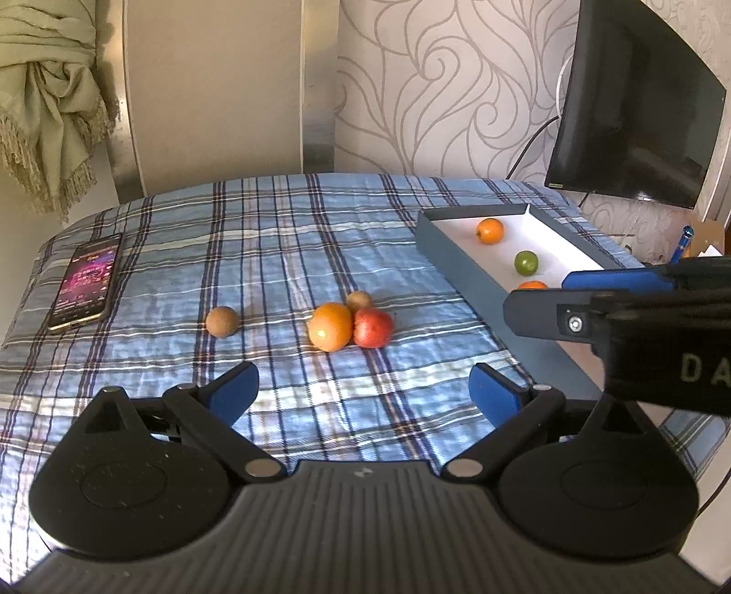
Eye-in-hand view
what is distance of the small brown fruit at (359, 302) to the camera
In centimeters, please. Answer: 26.6 cm
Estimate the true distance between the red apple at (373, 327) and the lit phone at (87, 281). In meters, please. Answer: 0.308 m
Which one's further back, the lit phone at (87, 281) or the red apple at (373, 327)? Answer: the lit phone
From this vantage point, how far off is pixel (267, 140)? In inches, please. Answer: 19.7 in
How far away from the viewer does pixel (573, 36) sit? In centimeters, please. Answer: 49.5 cm
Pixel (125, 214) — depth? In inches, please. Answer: 14.9 in
